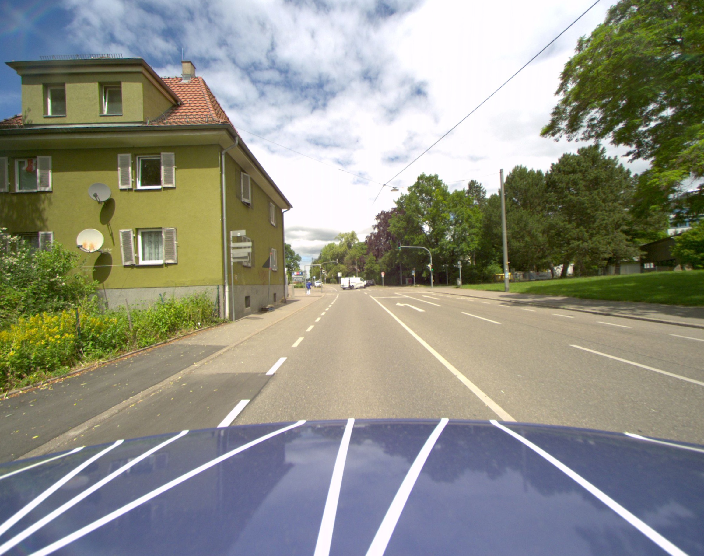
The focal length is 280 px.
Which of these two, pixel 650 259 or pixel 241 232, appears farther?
pixel 650 259

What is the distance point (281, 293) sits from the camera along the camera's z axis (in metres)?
18.2

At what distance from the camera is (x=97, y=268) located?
9971 mm

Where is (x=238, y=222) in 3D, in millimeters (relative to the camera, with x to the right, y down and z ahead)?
(-4750, -2348, 11674)

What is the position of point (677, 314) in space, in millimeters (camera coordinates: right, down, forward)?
(11119, 1256, 9426)

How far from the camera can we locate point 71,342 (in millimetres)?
5282

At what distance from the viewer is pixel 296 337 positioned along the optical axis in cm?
826

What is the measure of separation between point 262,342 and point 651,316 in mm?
13065

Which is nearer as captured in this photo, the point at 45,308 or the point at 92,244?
the point at 45,308

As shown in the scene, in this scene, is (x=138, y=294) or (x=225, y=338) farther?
(x=138, y=294)

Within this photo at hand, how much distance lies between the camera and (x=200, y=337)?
8.23m

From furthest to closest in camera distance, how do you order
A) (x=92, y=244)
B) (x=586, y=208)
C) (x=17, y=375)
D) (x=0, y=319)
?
(x=586, y=208)
(x=92, y=244)
(x=0, y=319)
(x=17, y=375)

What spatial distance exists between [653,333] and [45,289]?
616 inches

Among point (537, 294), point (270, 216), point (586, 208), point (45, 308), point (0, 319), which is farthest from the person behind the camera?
point (586, 208)

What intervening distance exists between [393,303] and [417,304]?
1.59 m

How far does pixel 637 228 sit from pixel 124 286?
176ft

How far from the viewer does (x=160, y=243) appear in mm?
10231

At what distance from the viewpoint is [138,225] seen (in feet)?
32.6

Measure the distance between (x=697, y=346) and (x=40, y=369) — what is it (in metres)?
12.8

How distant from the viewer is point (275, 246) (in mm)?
16959

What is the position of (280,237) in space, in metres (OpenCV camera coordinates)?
(-4.69, -2.67, 18.32)

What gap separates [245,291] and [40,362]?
7.65m

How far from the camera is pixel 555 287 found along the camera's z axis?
862 inches
